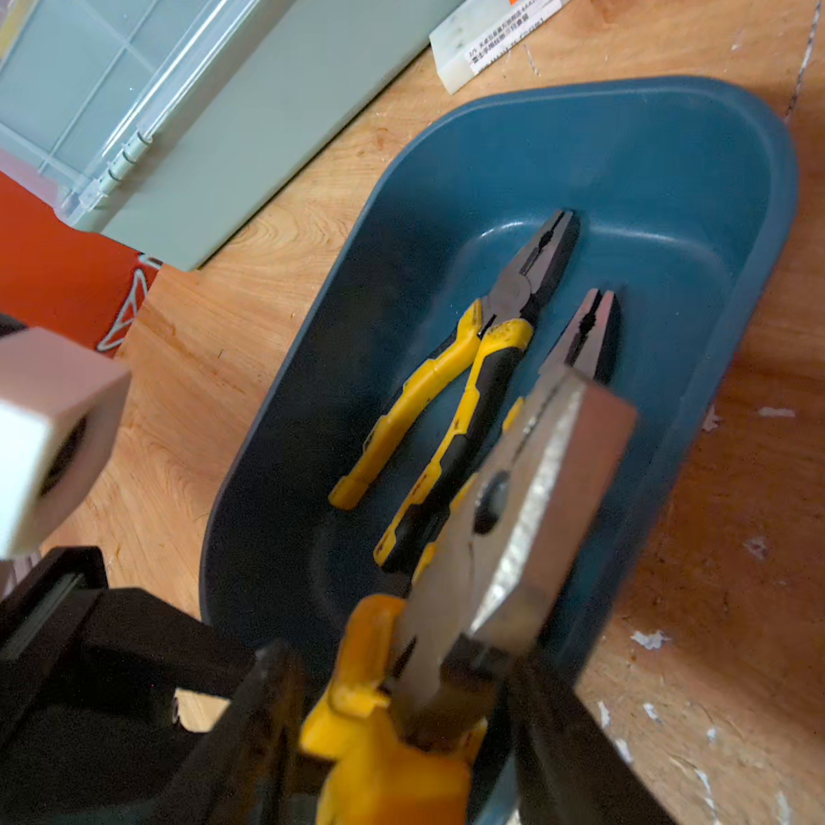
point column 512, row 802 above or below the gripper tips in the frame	Below
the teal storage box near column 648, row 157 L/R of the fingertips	Right
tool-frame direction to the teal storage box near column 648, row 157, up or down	Up
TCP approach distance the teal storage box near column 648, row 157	13 cm
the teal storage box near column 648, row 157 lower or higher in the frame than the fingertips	Higher
